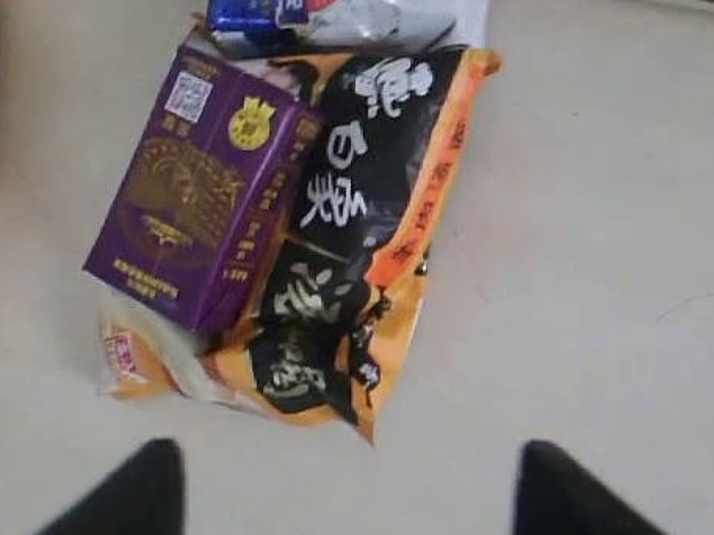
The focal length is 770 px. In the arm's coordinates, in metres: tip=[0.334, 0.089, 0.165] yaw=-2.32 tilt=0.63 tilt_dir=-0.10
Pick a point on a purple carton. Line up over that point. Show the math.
Purple carton: at (207, 191)
Spot straight below the gripper: (535, 438)
Gap right in the image: about -0.092 m
Gap up in the image: about 0.080 m
Image right, in the arm's axes = (cos(yaw), sin(yaw)) = (cos(-2.32), sin(-2.32)) = (-0.681, -0.732)
Image up, in the arm's axes = (-sin(yaw), cos(yaw)) = (0.732, -0.681)
Move = gap right * image right + gap up * image up = -0.092 * (-0.681, -0.732) + 0.080 * (0.732, -0.681) = (0.121, 0.013) m
Goal = tip + move = (0.334, 0.089) + (0.121, 0.013) = (0.455, 0.102) m
Length of the move = sqrt(0.121^2 + 0.013^2) = 0.122 m
Lined up before the move (within 0.02 m)? 0.122 >= 0.02, so no
